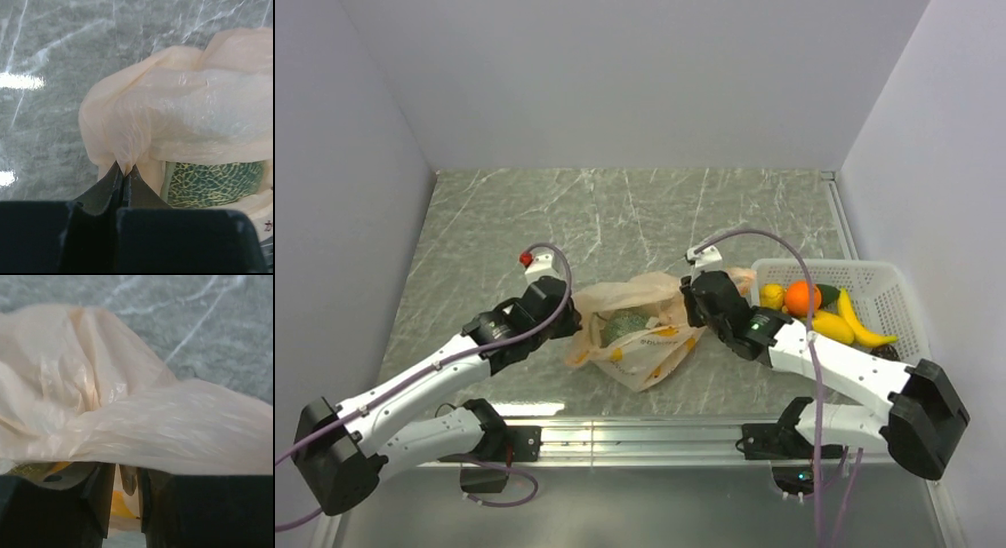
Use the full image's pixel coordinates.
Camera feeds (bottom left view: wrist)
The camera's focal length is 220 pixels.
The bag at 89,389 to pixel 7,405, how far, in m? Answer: 0.064 m.
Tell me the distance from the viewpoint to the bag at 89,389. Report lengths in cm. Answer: 17.0 cm.
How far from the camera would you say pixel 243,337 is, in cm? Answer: 27.1 cm.
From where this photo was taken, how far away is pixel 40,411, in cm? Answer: 16.5 cm.
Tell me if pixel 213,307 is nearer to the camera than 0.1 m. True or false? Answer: False.
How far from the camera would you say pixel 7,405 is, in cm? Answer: 16.8 cm.
